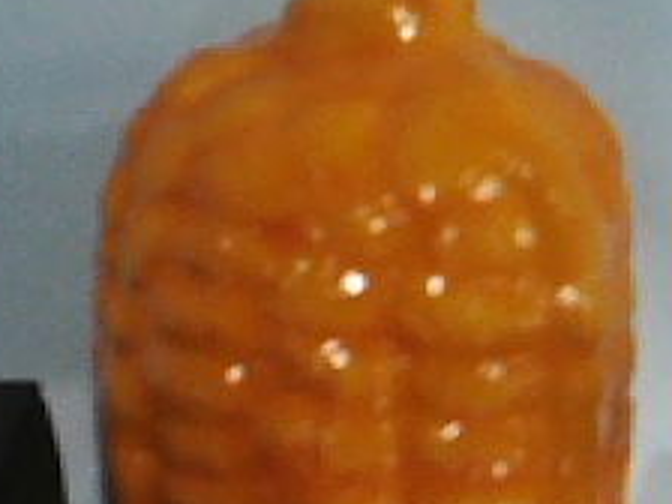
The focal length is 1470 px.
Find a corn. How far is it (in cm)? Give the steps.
Pixel: (364, 295)
Edges: (103, 408), (628, 408)
Span in the image = 628 − 103 = 525 px
True span ≈ 4.0 cm
Depth = focal length × true span ÷ span in the image = 1470 × 4.0 ÷ 525 = 11.2 cm
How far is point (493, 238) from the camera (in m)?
0.106
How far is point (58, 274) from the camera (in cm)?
14.4
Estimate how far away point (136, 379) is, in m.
0.109
